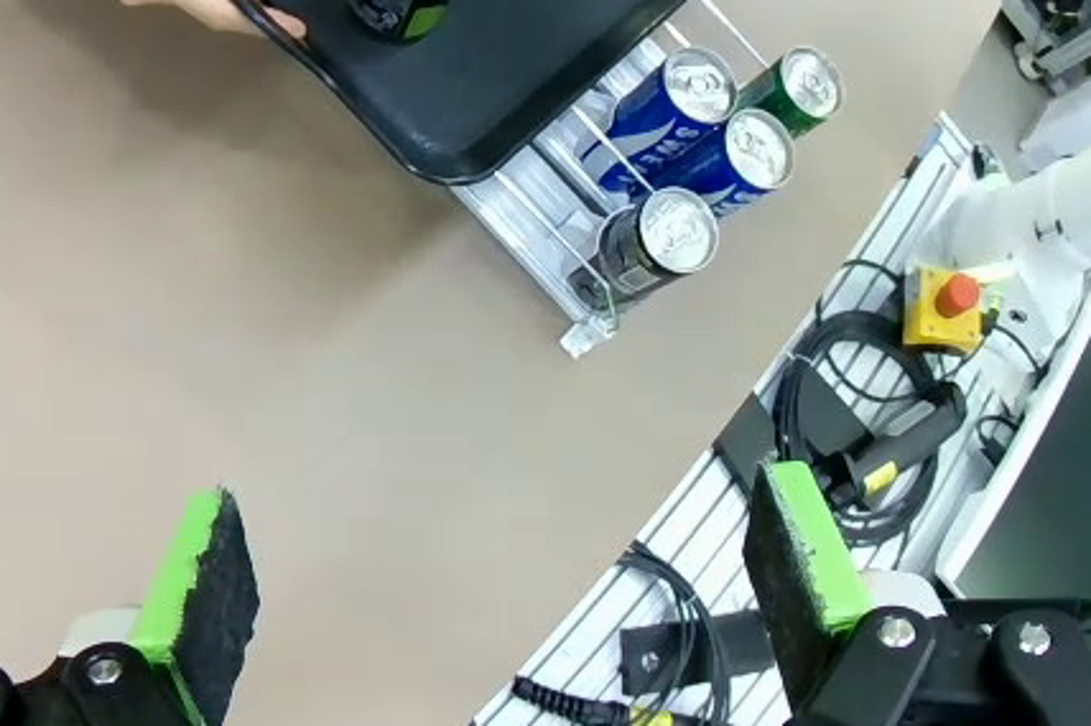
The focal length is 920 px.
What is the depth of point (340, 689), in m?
0.527
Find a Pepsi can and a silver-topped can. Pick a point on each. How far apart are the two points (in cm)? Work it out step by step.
Pepsi can: pixel (737, 166), depth ≈ 52.9 cm
Silver-topped can: pixel (658, 238), depth ≈ 52.2 cm
Gap in the image plane ≈ 6.7 cm
Depth gap = 52.9 - 52.2 = 0.7 cm
Straight-line distance = √(gap in the image plane² + depth gap²) = √(6.7² + 0.7²) = 6.7 cm
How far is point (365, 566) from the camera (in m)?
0.552
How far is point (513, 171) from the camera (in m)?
0.642
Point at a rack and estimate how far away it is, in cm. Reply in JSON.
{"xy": [539, 205], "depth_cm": 63.8}
